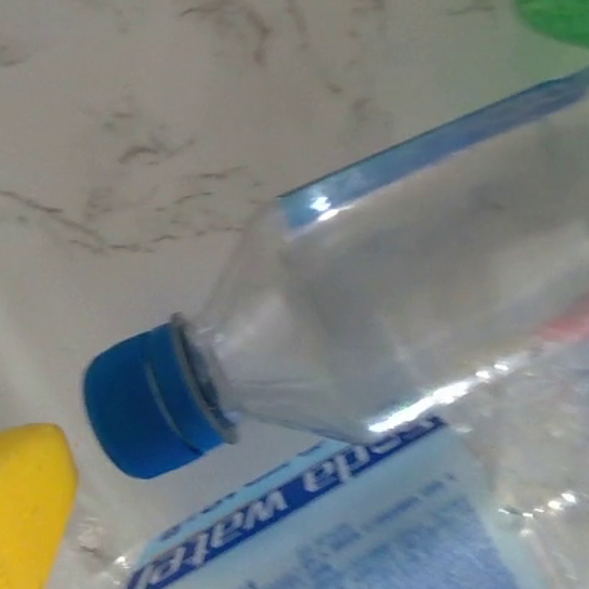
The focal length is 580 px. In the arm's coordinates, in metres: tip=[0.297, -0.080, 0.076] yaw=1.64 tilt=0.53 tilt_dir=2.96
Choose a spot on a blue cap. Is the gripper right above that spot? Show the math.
Blue cap: at (155, 414)
Spot straight below the gripper: (351, 430)
Offset right in the picture: about -0.039 m
Offset up in the picture: about 0.002 m
Picture right, in the arm's axes = (cos(yaw), sin(yaw)) = (cos(1.64), sin(1.64)) = (-0.069, 0.998)
Picture up, in the arm's axes = (-sin(yaw), cos(yaw)) = (-0.998, -0.069)
Move = offset right * picture right + offset up * picture up = -0.039 * (-0.069, 0.998) + 0.002 * (-0.998, -0.069) = (0.001, -0.039) m
Target = tip + move = (0.297, -0.080) + (0.001, -0.039) = (0.298, -0.119) m
Length of the move = sqrt(0.001^2 + (-0.039)^2) = 0.039 m
Lined up (within 0.02 m)? 0.039 >= 0.02, so no
